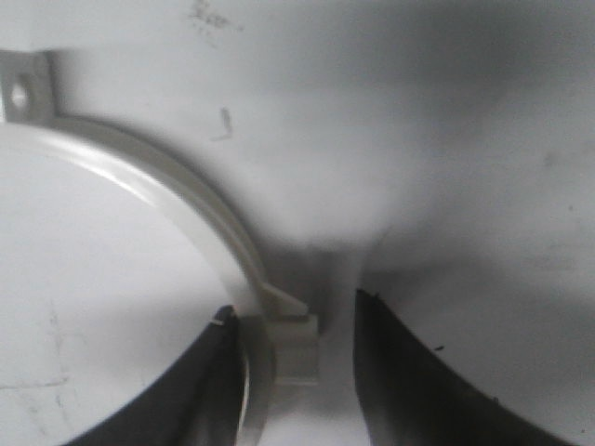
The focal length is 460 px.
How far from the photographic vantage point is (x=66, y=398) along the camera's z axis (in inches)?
5.65

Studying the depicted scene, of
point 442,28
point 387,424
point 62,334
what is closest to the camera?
point 387,424

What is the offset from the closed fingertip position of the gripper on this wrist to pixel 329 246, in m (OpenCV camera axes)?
(0.007, -0.022, 0.013)

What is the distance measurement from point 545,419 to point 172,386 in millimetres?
120

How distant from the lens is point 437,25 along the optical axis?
115 millimetres

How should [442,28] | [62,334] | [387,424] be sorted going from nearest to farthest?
[387,424]
[442,28]
[62,334]

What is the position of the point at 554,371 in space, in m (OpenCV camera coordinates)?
(0.077, 0.047, 0.137)

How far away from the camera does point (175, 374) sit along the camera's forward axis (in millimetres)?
81

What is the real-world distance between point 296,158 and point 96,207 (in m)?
0.057

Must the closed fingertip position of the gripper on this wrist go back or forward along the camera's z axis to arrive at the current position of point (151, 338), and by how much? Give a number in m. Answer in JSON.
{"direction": "forward", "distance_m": 0.022}

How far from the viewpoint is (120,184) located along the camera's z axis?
0.121 meters

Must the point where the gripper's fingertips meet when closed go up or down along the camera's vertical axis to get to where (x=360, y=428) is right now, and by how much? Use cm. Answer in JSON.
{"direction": "down", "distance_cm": 3.5}

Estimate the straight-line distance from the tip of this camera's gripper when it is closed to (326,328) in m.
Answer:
0.020

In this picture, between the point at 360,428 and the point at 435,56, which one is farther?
the point at 360,428

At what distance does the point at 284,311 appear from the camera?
0.405 feet

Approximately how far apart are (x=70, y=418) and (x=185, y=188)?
0.287 feet

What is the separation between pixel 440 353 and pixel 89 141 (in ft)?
0.375

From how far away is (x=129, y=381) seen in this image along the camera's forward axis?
14.2 cm

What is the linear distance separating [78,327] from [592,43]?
0.526 ft

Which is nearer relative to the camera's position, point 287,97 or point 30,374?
point 287,97

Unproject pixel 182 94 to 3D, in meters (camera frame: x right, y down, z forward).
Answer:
(-0.029, -0.031, 0.120)

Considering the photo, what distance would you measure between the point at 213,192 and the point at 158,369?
5.9 cm

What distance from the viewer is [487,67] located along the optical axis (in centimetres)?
11.7

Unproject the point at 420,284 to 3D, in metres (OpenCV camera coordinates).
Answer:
(0.036, 0.021, 0.132)

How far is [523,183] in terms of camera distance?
124 millimetres

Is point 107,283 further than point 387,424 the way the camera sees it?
Yes

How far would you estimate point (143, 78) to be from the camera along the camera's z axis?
0.119 meters
